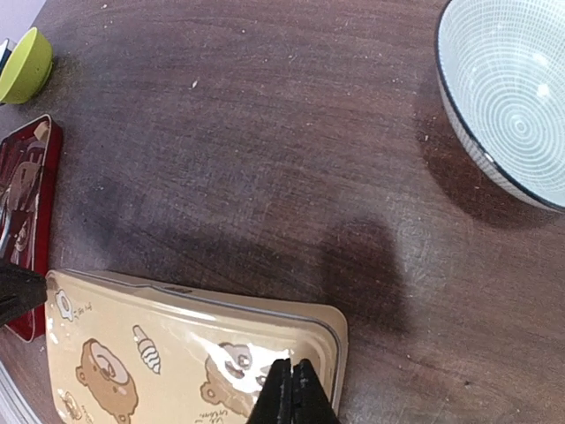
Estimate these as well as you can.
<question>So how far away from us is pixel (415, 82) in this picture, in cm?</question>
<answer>Looks like 15.1 centimeters.</answer>
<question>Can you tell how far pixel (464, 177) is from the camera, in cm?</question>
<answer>13.7 centimeters or so.</answer>
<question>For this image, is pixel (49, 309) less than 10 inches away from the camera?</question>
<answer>Yes.</answer>
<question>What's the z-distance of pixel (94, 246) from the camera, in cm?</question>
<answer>Approximately 20.7 centimeters.</answer>
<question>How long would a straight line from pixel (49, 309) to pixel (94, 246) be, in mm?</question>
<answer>Around 69 millimeters, point to point.</answer>
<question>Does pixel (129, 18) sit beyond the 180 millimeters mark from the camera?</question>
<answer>Yes.</answer>
